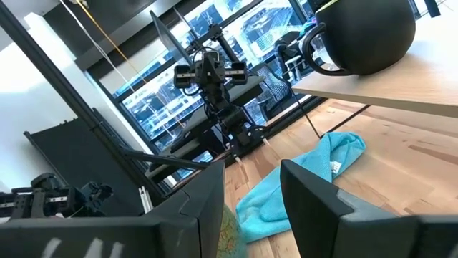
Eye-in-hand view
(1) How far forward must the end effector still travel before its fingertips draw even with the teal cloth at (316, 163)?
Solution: Something like 29.7 cm.
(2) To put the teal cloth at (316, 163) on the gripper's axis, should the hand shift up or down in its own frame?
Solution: It's down.
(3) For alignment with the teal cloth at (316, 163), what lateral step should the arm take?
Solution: 14.9 cm right or so.
